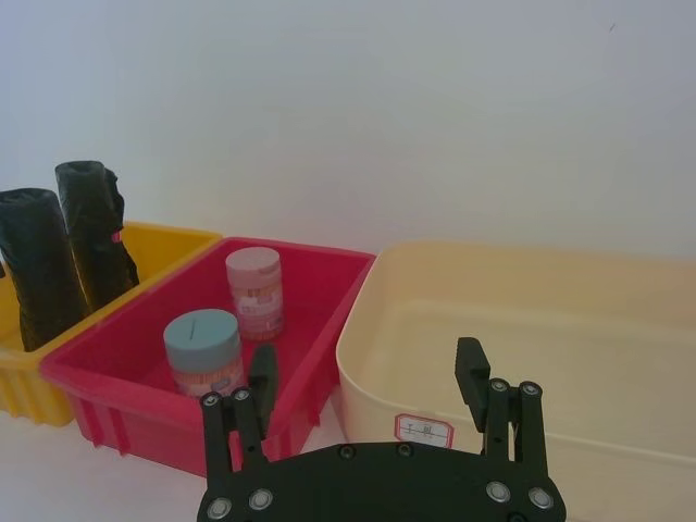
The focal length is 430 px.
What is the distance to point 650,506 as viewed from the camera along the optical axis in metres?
0.209

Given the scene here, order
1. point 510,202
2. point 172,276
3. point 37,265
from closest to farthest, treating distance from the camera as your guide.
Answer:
point 37,265 < point 172,276 < point 510,202

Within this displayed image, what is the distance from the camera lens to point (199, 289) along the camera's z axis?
16.77 inches

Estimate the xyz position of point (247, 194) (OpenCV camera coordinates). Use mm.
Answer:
(-135, -88, 562)

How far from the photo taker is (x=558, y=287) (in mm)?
431

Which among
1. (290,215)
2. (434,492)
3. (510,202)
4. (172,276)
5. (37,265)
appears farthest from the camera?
(290,215)

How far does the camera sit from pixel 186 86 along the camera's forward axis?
0.523 m

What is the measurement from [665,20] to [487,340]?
320 mm

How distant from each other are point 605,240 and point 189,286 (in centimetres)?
42.8

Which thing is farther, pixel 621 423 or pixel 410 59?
pixel 410 59

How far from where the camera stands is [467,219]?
48.4cm

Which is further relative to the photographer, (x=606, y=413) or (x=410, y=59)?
(x=410, y=59)

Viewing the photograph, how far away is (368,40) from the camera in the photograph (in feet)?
1.424

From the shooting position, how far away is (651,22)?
36.5cm

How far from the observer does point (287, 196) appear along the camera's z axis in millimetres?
543

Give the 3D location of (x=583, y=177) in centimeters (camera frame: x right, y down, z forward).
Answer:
(23.6, -8.4, 42.9)

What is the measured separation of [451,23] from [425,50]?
0.033 metres

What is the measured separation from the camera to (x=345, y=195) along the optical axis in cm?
51.6

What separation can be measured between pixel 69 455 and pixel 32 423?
0.055 meters

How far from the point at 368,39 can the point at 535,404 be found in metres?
0.403

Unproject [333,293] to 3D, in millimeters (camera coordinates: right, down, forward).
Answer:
(-18, 34, 455)

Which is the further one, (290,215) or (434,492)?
(290,215)

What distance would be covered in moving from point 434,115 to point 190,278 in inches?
11.72
